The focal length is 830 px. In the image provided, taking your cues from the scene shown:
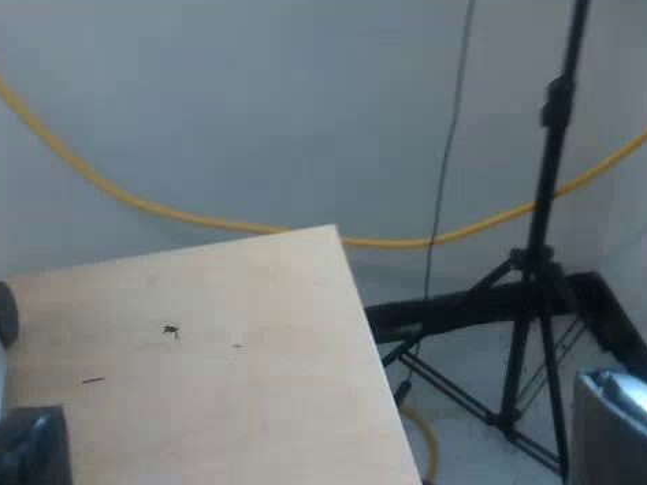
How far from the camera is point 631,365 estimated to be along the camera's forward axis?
5.364 ft

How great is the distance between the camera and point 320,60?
3.918ft

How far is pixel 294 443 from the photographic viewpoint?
0.59m

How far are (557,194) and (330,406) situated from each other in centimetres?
69.4

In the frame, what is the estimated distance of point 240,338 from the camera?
0.68m

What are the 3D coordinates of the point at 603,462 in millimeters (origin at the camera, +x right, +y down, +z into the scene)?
(33, 26, 98)

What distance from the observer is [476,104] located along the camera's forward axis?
4.289ft

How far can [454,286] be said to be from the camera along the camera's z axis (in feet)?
5.21

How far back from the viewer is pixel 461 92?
50.63 inches

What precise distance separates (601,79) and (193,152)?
25.50 inches

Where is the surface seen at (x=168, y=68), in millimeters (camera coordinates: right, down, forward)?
(-211, -238, 1146)

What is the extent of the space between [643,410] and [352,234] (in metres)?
1.32

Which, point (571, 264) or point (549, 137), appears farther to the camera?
point (571, 264)

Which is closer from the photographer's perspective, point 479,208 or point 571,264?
point 479,208

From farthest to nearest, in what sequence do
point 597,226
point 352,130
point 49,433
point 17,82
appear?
point 597,226, point 352,130, point 17,82, point 49,433

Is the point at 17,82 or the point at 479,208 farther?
the point at 479,208

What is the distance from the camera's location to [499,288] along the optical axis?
1.70 meters

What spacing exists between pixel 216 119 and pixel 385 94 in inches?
10.00

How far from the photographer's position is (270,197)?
1325 millimetres

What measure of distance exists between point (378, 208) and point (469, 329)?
1.569ft

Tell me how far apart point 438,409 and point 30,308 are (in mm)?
1025

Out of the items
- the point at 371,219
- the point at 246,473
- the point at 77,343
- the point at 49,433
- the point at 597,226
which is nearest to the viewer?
the point at 49,433

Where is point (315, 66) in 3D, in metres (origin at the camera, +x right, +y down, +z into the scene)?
(-0.012, -0.252, 1.199)
